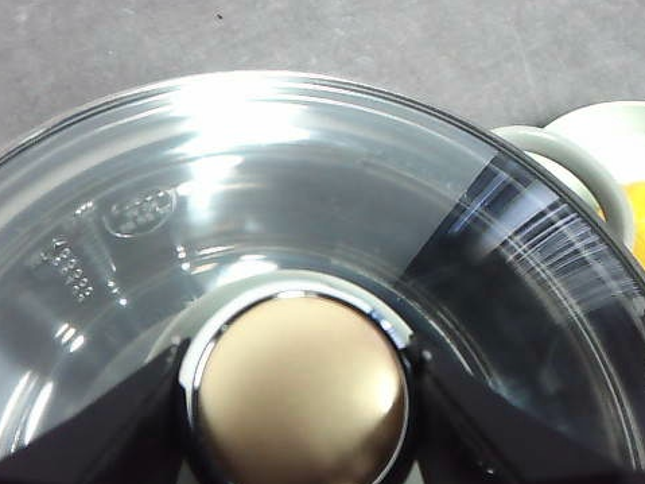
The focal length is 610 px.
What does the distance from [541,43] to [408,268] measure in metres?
0.283

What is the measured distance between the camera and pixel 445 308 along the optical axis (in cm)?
22.9

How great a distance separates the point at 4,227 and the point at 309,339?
12.6 cm

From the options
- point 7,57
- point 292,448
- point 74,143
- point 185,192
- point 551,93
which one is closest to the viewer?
point 292,448

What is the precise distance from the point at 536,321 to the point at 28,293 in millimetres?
170

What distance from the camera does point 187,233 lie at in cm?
22.5

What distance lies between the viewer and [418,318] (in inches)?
9.09

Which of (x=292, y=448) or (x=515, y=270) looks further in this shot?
(x=515, y=270)

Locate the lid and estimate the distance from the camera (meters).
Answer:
(261,262), 0.233 meters

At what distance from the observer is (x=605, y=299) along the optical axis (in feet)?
0.651

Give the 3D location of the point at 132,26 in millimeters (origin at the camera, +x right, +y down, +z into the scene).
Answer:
(-124, -141, 396)

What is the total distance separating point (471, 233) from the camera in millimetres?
216

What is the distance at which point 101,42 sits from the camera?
38.7cm

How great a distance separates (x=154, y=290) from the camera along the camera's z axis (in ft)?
0.752

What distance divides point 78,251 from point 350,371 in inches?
5.35

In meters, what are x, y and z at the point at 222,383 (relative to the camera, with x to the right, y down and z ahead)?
(-0.017, 0.024, 0.101)

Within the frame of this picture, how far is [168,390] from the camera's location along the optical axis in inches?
4.16

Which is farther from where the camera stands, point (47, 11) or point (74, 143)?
point (47, 11)
